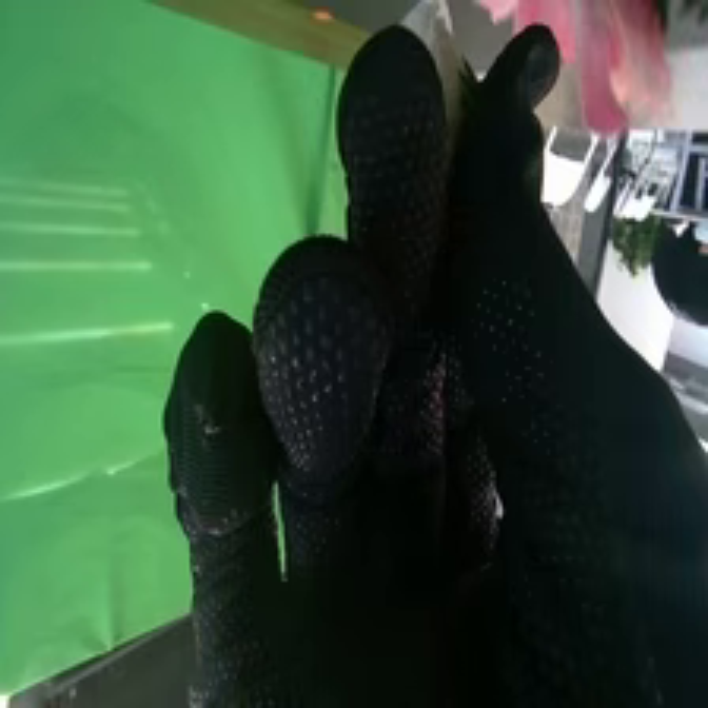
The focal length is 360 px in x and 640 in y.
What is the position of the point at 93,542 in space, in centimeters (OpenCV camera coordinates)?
(-83.5, 33.9, 111.8)

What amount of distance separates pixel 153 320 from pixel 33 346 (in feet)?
0.902

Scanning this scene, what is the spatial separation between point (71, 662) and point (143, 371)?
589mm

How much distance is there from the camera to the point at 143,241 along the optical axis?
0.992 m

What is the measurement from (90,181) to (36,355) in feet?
0.976

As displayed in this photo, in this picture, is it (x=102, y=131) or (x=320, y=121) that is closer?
(x=102, y=131)

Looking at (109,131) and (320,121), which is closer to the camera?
(109,131)

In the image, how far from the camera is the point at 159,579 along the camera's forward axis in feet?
4.139

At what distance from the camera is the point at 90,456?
3.487ft

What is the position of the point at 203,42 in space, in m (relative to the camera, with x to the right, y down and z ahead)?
(-0.418, -0.474, 0.966)

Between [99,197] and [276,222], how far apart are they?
0.488 meters

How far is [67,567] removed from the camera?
42.78 inches

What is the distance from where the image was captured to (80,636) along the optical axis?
3.744 feet

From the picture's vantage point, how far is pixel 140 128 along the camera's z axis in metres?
0.925

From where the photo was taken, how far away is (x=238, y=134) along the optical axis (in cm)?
107.3

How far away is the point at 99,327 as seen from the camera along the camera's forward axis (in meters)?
0.991

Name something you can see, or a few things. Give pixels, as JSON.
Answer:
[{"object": "whitish flower", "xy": [428, 20]}]
